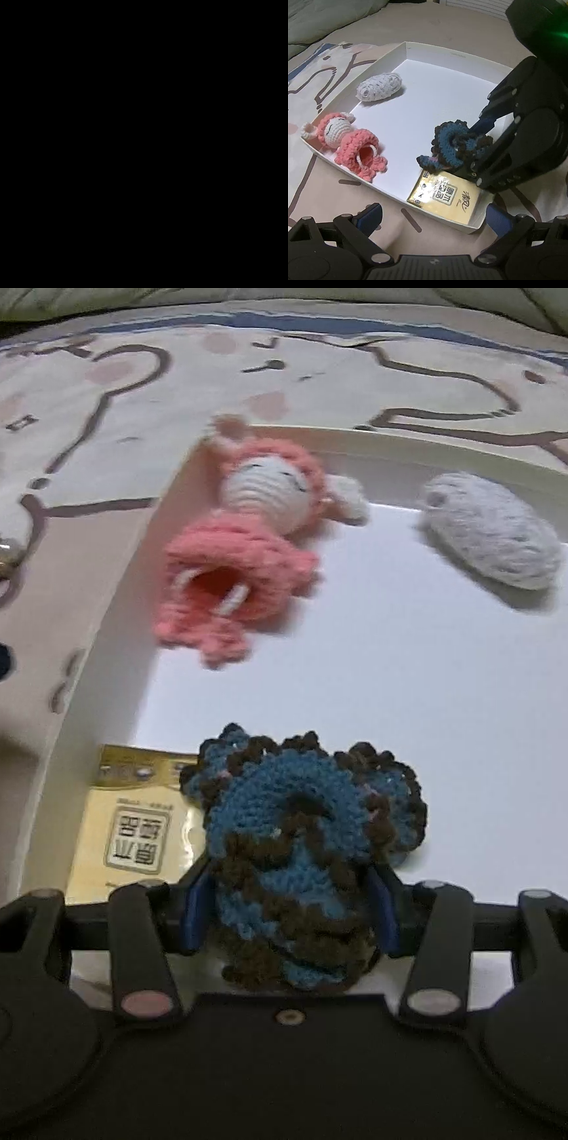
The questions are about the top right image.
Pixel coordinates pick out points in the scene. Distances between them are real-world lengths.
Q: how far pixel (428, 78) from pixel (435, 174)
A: 0.233 metres.
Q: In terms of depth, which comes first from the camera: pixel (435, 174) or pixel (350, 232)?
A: Pixel (350, 232).
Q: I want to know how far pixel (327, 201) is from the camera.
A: 0.211 metres.
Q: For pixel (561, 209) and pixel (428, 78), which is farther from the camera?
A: Pixel (428, 78).
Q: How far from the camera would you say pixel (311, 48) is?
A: 0.533 metres.
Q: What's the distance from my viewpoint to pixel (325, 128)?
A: 0.229 metres.
